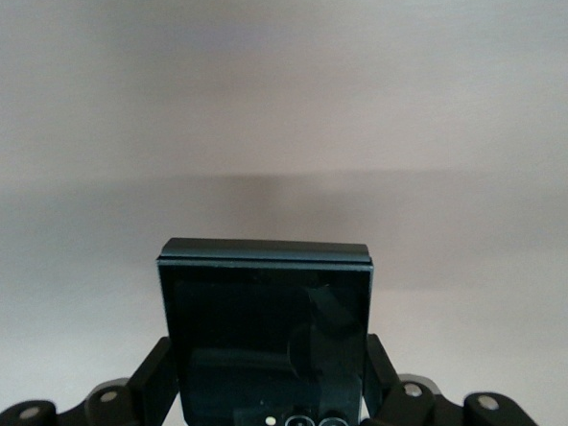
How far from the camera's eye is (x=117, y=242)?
8.93 inches

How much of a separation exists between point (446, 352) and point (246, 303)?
218mm

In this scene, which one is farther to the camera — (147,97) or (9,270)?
(9,270)

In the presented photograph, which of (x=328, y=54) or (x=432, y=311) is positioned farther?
(x=432, y=311)

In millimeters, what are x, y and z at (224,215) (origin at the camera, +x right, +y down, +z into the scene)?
(-33, 1, 213)

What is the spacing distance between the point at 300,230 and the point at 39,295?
186mm

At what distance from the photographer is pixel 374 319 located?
10.13 inches

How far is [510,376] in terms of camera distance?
0.953 ft

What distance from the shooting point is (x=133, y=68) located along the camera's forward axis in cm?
17.0

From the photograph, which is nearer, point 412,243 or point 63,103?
point 63,103

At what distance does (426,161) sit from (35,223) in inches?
8.86

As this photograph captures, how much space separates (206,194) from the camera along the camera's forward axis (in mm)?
206

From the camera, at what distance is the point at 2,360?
29.7 centimetres

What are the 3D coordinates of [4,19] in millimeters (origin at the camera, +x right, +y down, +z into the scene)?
(-119, -83, 161)

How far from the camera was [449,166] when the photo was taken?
0.19 m

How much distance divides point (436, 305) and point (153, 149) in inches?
7.98

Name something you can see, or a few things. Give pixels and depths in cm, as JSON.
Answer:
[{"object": "black folded phone", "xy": [269, 335], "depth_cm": 12.6}]

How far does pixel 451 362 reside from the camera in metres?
0.28
